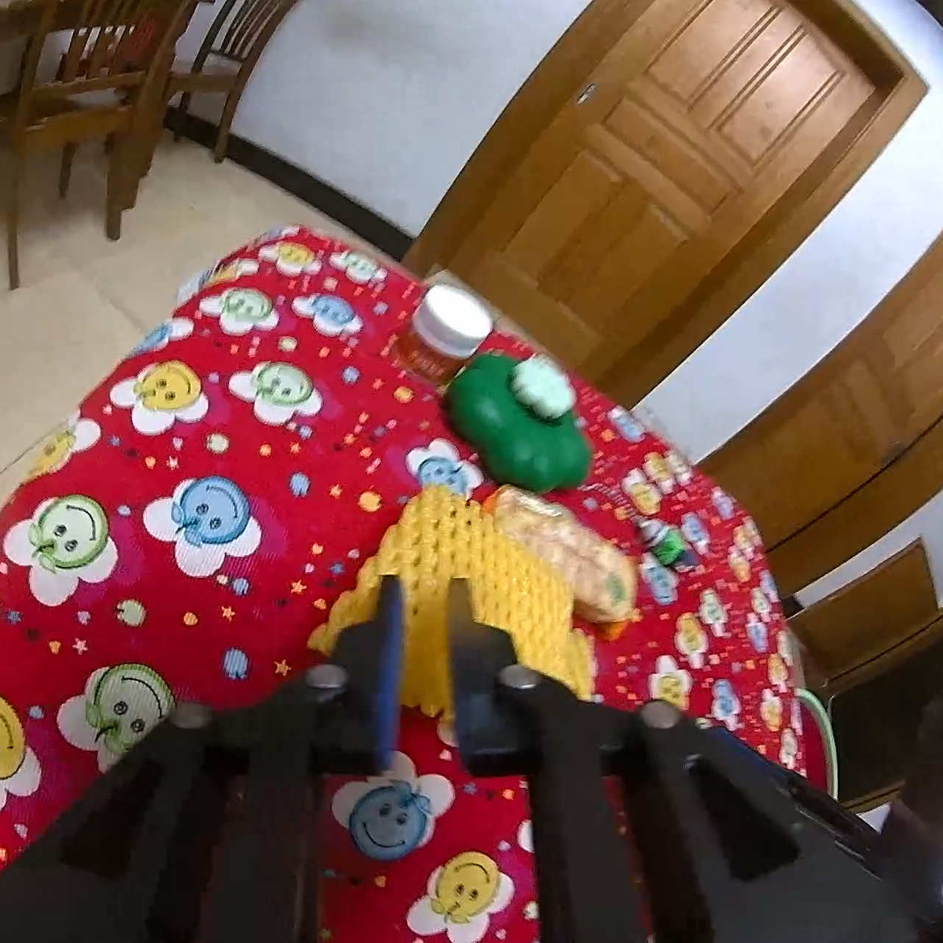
To grasp the white-lidded jar near 449,327, the gripper must open about 3.9cm.
Comparing the yellow sponge near 441,540 and the green flower-shaped box near 527,450, the smaller distance from the camera belongs to the yellow sponge.
From the lens, the white-lidded jar near 449,327 is about 22.2cm away.
